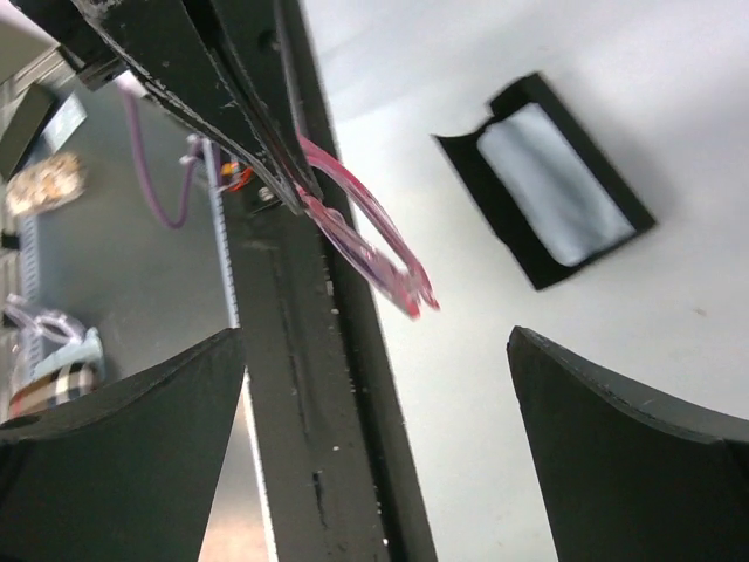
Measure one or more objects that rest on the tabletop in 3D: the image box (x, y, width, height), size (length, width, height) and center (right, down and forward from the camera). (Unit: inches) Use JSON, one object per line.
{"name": "black rectangular pouch", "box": [437, 74, 218, 216], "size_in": [6.4, 3.9, 1.2], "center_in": [5.2, -3.3, 14.8]}

